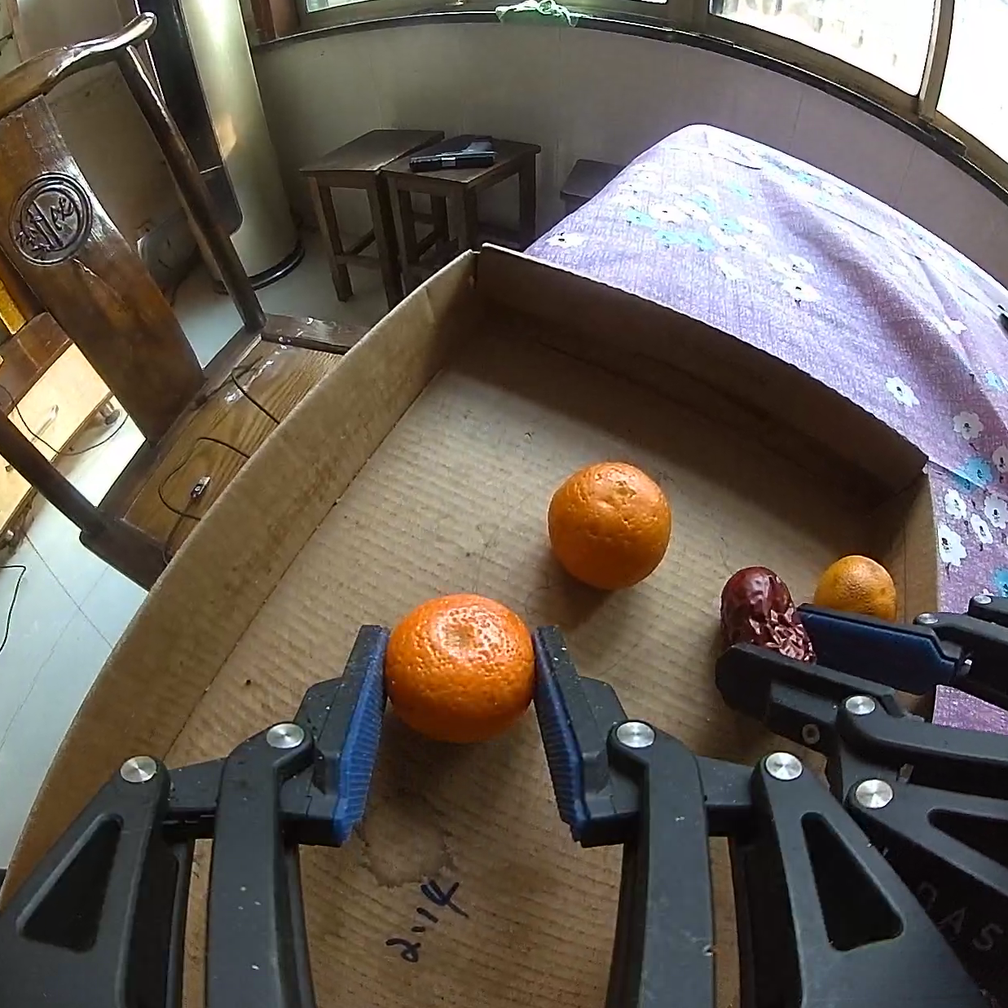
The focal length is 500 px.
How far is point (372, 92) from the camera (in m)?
1.111
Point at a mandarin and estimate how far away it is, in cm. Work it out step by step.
Location: (460, 666)
Edges: (384, 671), (534, 665)
Apparent span = sqrt((534 - 384)**2 + (671 - 665)**2) = 150 px
True span ~ 3.3 cm
Depth = focal length * true span / apparent span = 500 * 3.3 / 150 = 11.0 cm
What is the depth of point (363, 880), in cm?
10.3
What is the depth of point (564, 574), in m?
0.147
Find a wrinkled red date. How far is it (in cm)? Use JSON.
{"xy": [760, 608], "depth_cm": 12.0}
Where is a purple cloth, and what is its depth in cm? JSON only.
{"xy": [789, 270], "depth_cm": 25.6}
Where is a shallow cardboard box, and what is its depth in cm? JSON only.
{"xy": [332, 449], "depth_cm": 15.1}
